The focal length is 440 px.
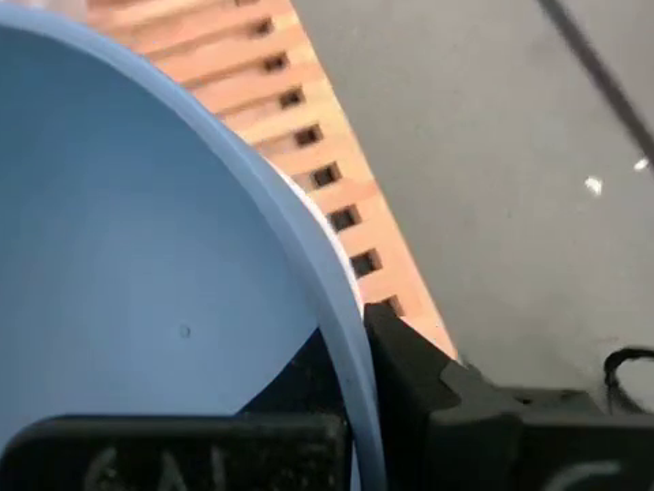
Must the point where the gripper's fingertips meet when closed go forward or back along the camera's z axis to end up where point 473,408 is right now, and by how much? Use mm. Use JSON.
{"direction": "back", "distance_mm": 50}

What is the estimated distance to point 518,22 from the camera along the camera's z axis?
1513mm

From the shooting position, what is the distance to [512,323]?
1.214m

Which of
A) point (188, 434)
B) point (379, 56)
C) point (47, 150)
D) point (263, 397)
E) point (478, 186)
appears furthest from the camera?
point (379, 56)

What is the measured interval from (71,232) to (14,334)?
0.126 feet

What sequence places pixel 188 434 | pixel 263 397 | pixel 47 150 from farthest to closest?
pixel 47 150, pixel 263 397, pixel 188 434

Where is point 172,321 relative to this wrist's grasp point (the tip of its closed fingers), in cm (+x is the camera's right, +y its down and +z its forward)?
(-5.0, 0.2, 1.5)

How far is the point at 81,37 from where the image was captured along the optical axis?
0.070 m

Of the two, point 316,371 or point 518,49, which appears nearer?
point 316,371

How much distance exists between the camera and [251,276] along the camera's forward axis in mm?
109

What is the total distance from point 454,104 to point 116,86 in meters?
1.454

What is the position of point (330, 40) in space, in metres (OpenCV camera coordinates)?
(0.010, -0.684, 1.472)

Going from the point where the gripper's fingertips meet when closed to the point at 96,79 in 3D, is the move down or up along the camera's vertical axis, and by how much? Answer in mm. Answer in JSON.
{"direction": "up", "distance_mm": 55}

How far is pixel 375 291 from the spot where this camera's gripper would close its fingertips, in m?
0.120

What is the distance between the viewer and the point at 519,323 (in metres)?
1.214

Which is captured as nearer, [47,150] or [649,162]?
[47,150]

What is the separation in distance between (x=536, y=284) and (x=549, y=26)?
900mm

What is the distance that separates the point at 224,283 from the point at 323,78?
186 millimetres

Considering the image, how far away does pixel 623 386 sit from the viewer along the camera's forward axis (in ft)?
3.713

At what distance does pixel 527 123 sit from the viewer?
140.2 centimetres

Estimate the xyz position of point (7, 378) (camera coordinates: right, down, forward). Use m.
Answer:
(-0.097, 0.040, 0.128)

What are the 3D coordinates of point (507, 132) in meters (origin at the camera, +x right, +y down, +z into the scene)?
(0.558, -0.348, 1.389)

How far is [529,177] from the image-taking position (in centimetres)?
134.7

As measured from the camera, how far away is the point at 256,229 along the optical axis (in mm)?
104

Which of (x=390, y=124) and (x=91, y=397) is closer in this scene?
(x=91, y=397)

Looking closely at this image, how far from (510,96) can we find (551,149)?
0.215m

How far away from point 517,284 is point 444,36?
2.803 feet
